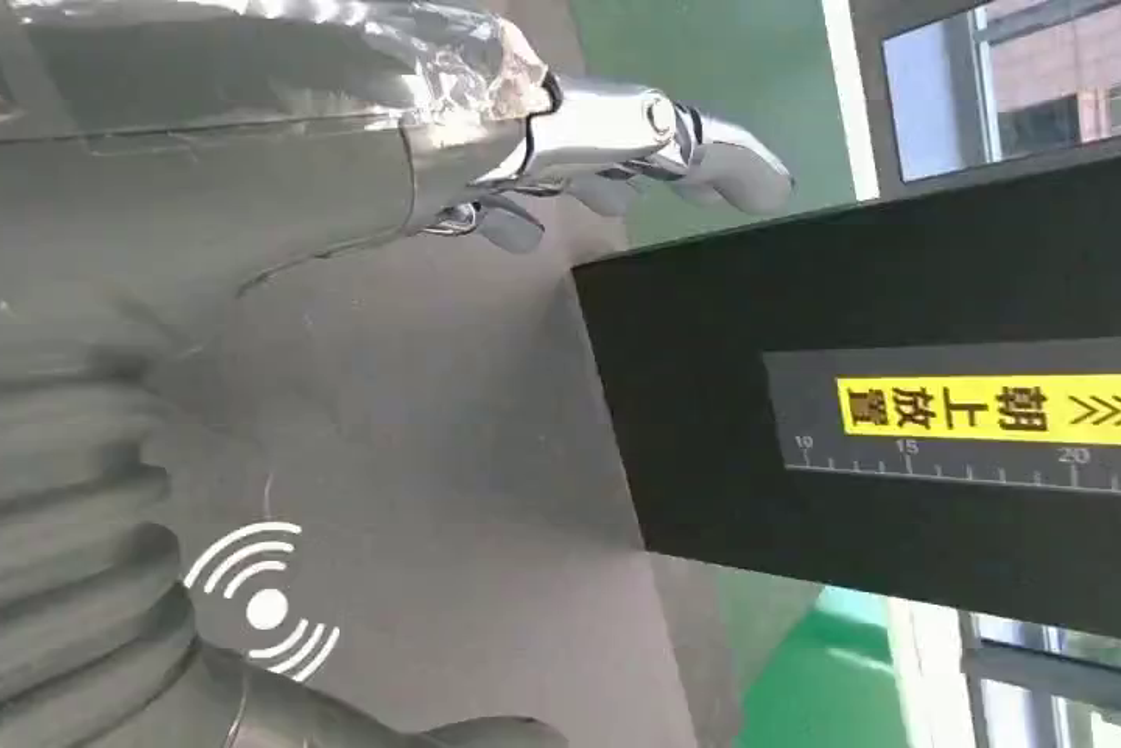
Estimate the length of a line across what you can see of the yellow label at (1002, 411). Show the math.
Real size ≈ 1.9 cm
Edge pixels: (1002, 376), (1002, 440)
Size in pixels = 440 - 376 = 64 px
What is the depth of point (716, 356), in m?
0.250
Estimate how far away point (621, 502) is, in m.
0.306
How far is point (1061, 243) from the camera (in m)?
0.167
